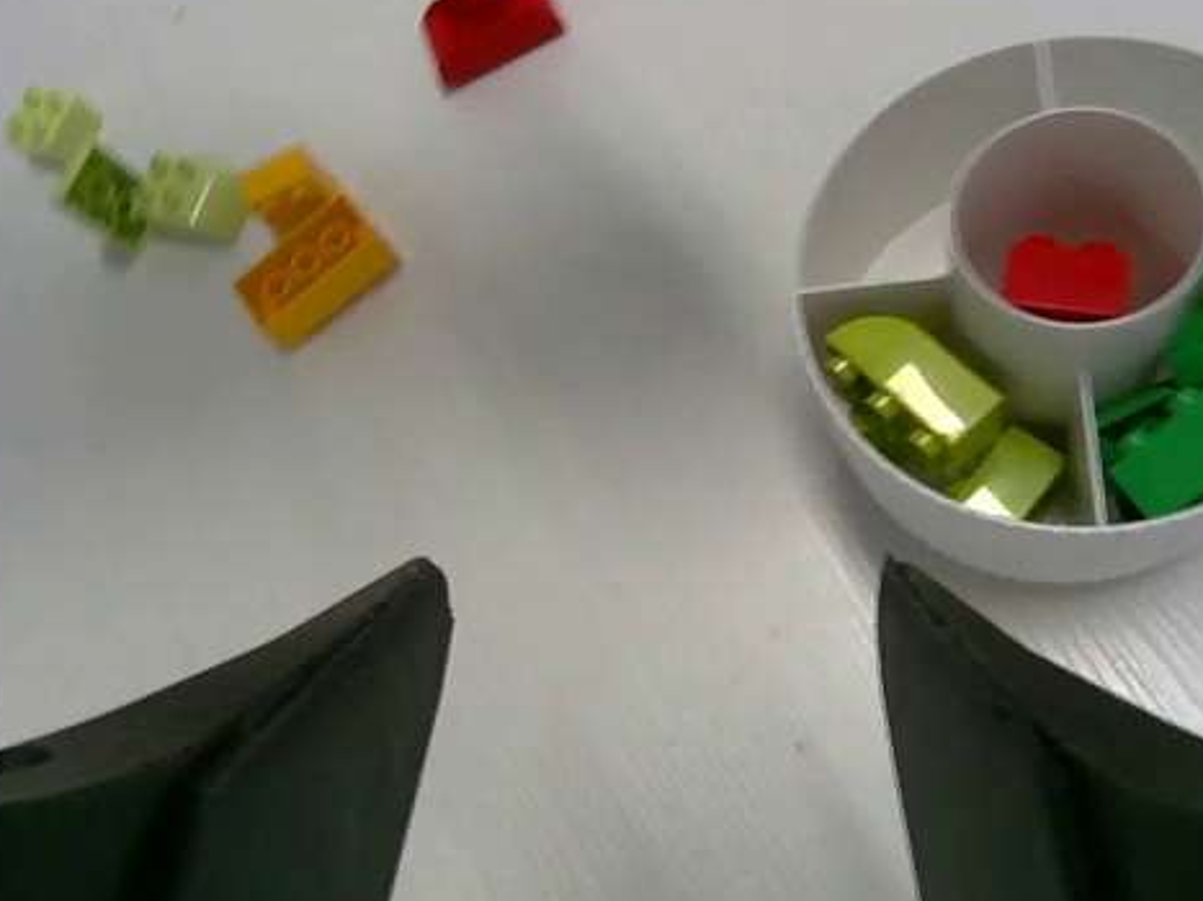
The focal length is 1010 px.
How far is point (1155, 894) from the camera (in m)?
0.062
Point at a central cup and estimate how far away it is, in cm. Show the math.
Pixel: (1083, 173)
Opposite edges: (1018, 122), (1146, 378)
Size in pixels = sqrt((1146 - 1018)^2 + (378 - 122)^2) = 286 px
Actual size ≈ 7.3 cm
Distance = focal length * actual size / size in pixels = 1010 * 7.3 / 286 = 25.8 cm
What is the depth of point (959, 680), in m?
0.108
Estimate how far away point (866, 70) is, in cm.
41.3
